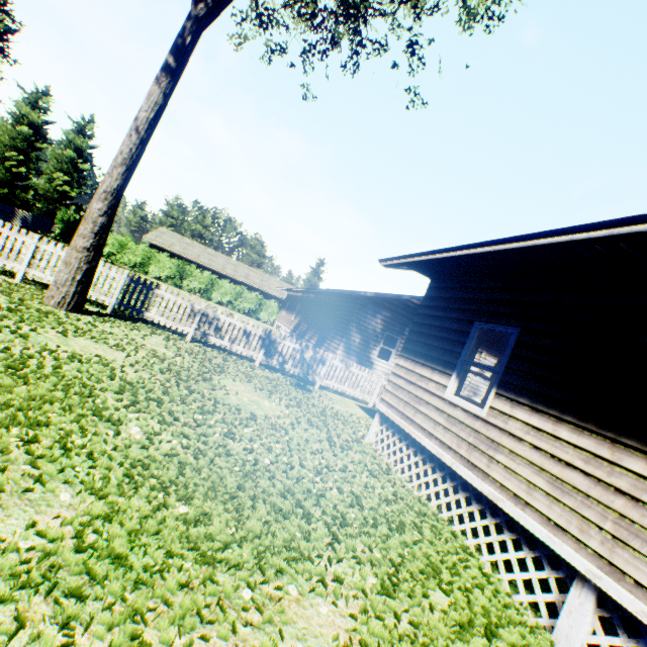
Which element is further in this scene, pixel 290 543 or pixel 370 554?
pixel 370 554

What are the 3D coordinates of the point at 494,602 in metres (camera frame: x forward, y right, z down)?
(3.74, 1.98, 3.22)

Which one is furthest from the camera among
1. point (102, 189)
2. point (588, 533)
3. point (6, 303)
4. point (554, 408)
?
point (102, 189)

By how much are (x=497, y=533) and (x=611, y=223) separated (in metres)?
5.40

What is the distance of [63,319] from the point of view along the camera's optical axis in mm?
7473

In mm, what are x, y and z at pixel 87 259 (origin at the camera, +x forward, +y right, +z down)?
(8320, -6071, -1651)

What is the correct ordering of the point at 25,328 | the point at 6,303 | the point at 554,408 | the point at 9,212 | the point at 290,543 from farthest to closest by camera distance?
the point at 9,212 > the point at 6,303 > the point at 25,328 > the point at 554,408 > the point at 290,543

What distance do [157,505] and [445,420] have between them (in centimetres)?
491

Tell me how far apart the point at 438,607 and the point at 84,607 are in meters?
3.21

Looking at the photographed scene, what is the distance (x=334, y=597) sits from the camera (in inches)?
115

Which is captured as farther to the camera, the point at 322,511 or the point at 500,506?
the point at 500,506

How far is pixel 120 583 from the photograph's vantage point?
7.44ft

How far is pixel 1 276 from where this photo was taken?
30.7ft

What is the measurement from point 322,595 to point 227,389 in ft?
16.9

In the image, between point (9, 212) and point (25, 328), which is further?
point (9, 212)

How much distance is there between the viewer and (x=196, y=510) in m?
3.20

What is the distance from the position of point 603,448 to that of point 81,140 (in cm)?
4307

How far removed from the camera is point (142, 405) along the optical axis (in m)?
4.90

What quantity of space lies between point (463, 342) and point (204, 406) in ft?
16.7

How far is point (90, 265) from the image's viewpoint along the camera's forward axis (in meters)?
8.44

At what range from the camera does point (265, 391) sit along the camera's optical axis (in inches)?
339

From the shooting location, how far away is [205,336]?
11.1m

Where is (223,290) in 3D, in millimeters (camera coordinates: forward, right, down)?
(35219, -10841, -3577)
